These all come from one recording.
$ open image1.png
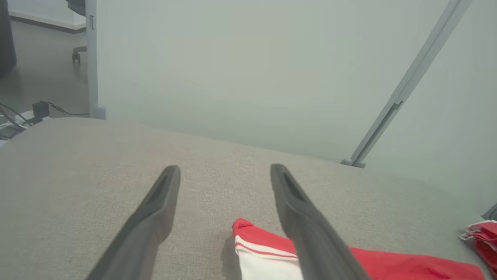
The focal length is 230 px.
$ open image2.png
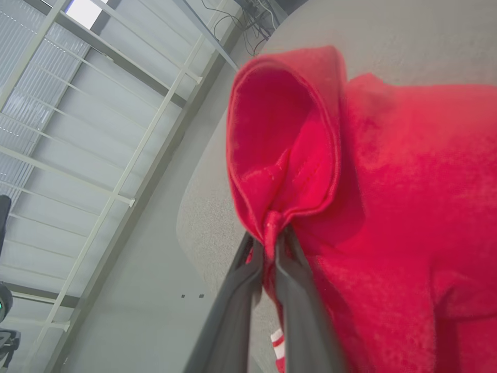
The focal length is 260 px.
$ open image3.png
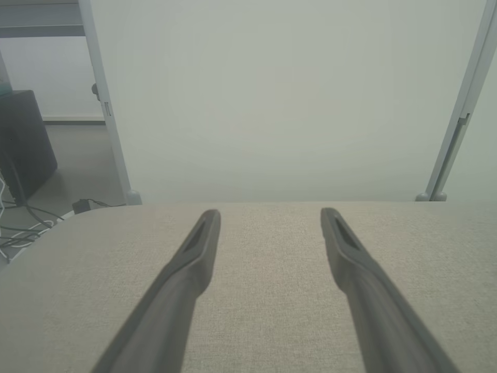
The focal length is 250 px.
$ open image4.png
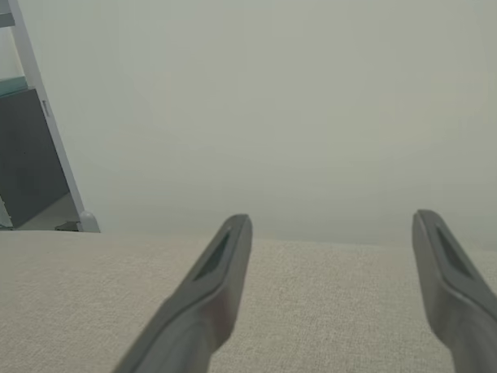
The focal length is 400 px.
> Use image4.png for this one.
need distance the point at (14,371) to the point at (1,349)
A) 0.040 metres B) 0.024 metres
A) 0.040 metres
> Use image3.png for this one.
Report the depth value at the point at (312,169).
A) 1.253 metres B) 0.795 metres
B) 0.795 metres
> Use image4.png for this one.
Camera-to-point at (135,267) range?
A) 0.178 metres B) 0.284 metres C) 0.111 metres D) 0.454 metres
D) 0.454 metres
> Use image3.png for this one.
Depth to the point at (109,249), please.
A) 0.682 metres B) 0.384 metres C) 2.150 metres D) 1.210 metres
B) 0.384 metres
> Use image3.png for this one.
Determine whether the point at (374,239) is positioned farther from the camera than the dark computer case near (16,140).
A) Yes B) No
B) No
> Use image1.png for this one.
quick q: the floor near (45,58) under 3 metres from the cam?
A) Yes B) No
A) Yes
